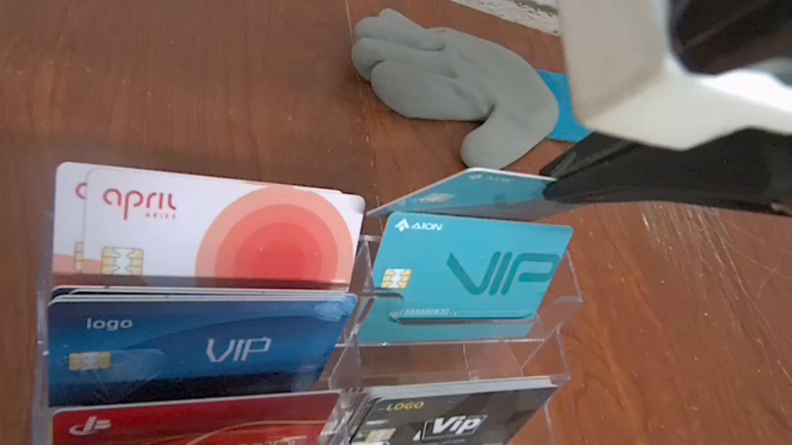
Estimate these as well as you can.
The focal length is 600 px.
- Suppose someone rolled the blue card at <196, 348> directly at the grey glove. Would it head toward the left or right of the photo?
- Right
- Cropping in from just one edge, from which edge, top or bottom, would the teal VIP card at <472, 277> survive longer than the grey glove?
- Top
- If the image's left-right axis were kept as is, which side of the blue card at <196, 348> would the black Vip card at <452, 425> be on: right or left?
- Right
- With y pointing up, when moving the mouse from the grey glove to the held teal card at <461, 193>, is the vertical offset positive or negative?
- Negative
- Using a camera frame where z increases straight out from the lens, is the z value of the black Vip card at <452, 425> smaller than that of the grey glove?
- Yes
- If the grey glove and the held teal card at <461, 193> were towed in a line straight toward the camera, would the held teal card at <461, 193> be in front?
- Yes
